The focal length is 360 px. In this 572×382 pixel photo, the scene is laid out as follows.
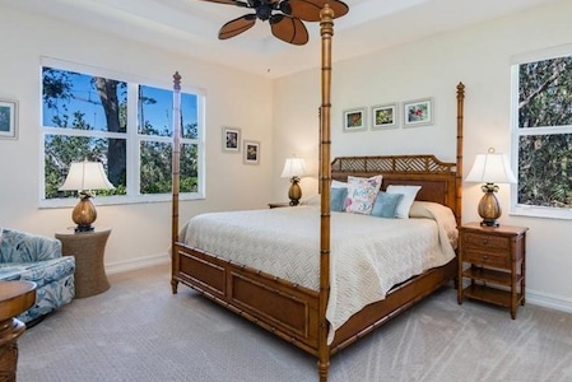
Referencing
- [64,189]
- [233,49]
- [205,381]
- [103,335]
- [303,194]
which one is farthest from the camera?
[303,194]

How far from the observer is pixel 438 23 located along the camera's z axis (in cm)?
361

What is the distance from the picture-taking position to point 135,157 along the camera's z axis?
4.79 metres

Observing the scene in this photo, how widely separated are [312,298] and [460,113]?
2.64m

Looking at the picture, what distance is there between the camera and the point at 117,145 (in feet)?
15.4

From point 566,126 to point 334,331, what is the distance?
2.88 metres

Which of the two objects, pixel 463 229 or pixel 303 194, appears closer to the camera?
pixel 463 229

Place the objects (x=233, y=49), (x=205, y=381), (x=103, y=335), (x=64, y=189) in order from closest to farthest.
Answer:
(x=205, y=381)
(x=103, y=335)
(x=64, y=189)
(x=233, y=49)

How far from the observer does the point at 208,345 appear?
2.72m

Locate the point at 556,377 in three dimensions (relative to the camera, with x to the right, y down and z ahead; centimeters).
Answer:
(168, 116, 213)

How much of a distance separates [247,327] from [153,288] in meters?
1.45

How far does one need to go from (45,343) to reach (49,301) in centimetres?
44

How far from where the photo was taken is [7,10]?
12.3ft

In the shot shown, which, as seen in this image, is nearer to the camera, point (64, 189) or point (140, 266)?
point (64, 189)

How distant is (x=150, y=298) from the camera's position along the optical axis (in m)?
3.68

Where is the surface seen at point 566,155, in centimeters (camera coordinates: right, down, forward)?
(266, -33, 313)

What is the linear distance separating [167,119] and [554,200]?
4.73 meters

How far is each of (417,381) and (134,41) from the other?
470 cm

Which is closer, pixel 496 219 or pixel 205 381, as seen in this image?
pixel 205 381

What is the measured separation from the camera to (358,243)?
8.29 feet

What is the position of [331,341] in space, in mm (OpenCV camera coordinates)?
(294, 928, 2247)

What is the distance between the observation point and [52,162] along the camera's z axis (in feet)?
13.9

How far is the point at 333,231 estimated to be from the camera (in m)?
2.84
